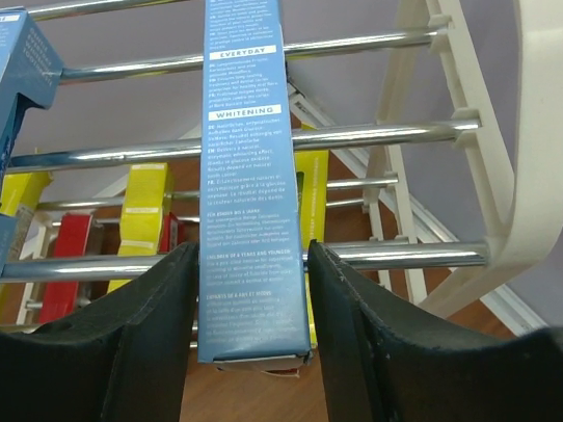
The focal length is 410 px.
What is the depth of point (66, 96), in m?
0.491
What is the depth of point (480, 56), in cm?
34.7
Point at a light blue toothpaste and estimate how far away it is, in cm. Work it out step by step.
Pixel: (245, 102)
Opposite edges: (200, 167), (294, 167)
Span in the image = 294 - 200 = 94 px
Physical span: about 3.3 cm
Depth = focal length * physical span / span in the image = 410 * 3.3 / 94 = 14.4 cm
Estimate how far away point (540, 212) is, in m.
0.129
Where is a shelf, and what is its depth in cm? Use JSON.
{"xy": [548, 102], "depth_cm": 12.2}
